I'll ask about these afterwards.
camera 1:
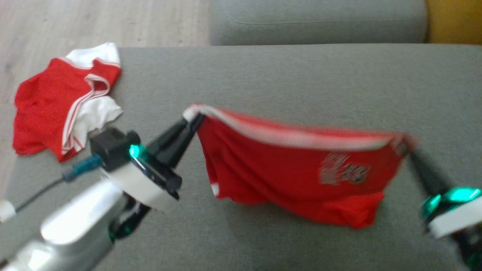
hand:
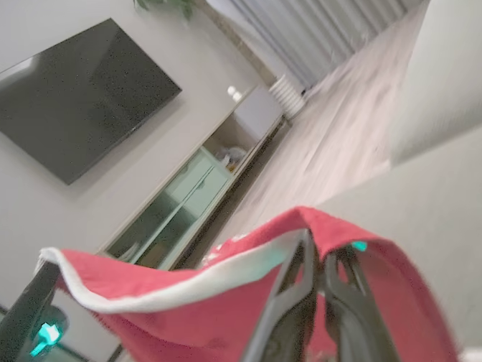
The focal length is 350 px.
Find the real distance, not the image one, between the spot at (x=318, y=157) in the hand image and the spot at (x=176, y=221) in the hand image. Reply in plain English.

I get 1.08 m.

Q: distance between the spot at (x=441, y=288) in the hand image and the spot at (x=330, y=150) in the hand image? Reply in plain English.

I get 1.83 m.

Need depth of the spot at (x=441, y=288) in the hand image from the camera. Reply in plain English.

Approximately 0.24 m.

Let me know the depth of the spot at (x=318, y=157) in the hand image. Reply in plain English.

Somewhere near 2.08 m.

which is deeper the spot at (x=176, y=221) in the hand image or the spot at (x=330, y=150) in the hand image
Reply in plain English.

The spot at (x=176, y=221) in the hand image, I'd say.

